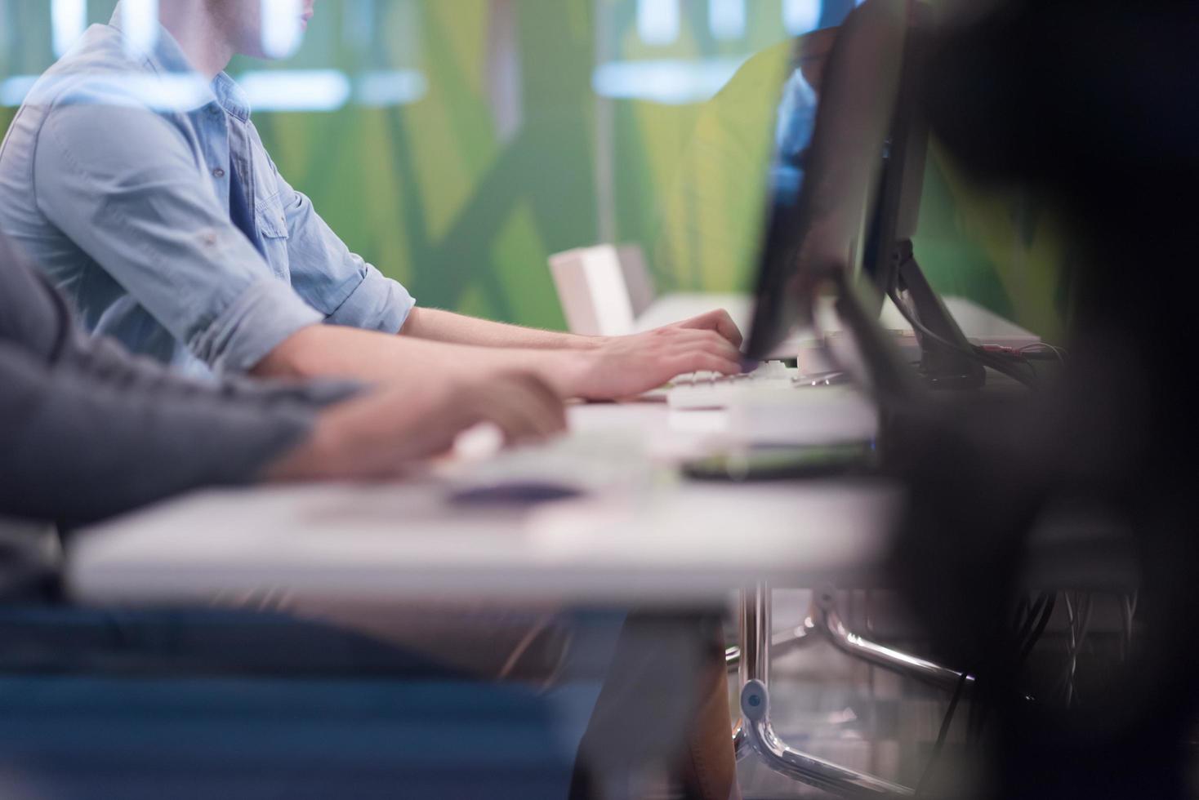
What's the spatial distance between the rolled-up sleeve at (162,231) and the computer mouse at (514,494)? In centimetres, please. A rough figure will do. 64
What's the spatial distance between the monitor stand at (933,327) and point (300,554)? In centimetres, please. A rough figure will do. 107
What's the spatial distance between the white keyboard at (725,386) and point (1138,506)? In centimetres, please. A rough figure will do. 63
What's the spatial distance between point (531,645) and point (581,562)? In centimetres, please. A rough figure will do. 46
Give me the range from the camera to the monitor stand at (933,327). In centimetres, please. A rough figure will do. 180
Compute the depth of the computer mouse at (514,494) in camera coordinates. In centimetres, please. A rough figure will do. 110
